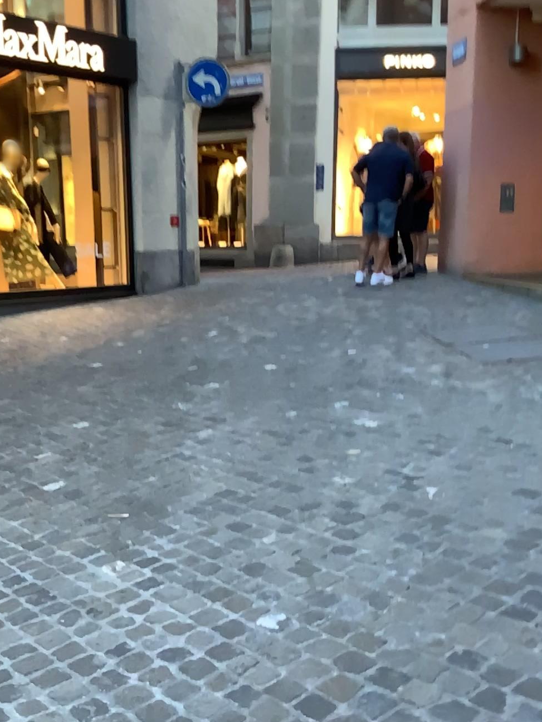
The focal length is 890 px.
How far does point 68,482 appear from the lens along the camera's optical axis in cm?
413

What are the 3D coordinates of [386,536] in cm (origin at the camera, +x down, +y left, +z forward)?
(64, -42, 321)

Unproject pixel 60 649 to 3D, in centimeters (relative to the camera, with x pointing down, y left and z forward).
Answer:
(84, 62, 254)

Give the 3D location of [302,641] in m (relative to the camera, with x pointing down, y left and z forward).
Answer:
(0.80, -0.09, 2.51)

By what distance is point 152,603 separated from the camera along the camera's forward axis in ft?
9.22

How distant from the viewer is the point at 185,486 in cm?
394

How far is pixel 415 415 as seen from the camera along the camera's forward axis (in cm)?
478

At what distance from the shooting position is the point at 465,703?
2145 mm

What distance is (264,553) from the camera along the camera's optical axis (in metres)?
3.15

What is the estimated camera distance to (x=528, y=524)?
3215 mm

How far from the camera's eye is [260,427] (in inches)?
189

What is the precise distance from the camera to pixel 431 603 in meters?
2.67
